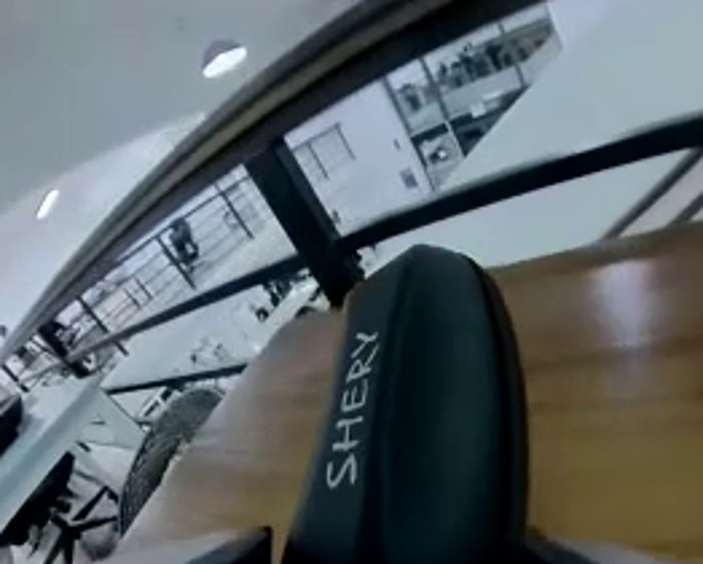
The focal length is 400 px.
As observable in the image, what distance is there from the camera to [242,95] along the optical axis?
47.9 centimetres

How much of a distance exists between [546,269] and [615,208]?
5.344 ft

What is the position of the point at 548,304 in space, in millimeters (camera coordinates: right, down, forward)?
(155, 16, 296)

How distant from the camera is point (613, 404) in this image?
0.634ft

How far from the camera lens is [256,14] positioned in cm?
471.7

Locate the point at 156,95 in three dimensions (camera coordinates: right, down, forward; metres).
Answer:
(-2.350, -2.272, 4.582)

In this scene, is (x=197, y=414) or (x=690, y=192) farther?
(x=690, y=192)

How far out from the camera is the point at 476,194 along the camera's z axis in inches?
17.40

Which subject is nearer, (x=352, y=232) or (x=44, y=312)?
(x=352, y=232)

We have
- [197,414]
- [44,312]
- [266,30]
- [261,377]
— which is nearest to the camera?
[261,377]

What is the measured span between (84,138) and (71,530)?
412.5 cm

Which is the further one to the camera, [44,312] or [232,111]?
[44,312]

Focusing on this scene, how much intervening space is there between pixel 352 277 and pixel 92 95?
15.272 feet

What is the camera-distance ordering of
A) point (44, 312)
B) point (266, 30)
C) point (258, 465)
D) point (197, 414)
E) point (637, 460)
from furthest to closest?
point (266, 30) > point (44, 312) > point (197, 414) > point (258, 465) > point (637, 460)

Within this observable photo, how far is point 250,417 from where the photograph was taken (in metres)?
0.396

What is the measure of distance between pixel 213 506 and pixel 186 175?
45.9 cm

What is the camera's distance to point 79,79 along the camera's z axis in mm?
3526

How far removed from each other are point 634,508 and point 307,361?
34.5 centimetres

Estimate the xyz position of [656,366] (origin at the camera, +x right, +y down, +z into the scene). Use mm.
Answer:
(179, 46, 196)

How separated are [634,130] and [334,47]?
0.318 meters

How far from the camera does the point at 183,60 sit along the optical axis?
14.747 ft

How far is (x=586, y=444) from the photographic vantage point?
7.19 inches

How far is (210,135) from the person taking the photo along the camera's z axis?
0.526 metres
